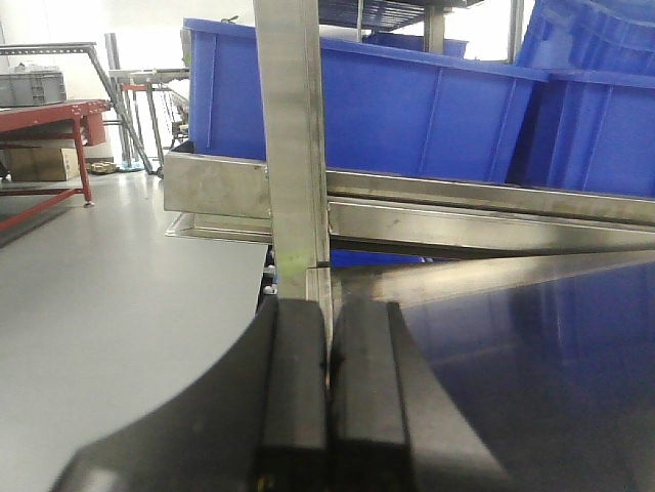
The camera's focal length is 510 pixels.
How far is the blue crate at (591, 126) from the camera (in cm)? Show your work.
Actual size ≈ 14.3 cm
Opposite edges: (586, 189), (597, 72)
Apparent size = √((597 - 586)² + (189 - 72)²) = 118 px
Depth = focal length · actual size / apparent size = 510 · 14.3 / 118 = 61.8 cm
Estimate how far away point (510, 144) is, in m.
0.69
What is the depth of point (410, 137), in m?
0.68
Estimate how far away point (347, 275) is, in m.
0.54
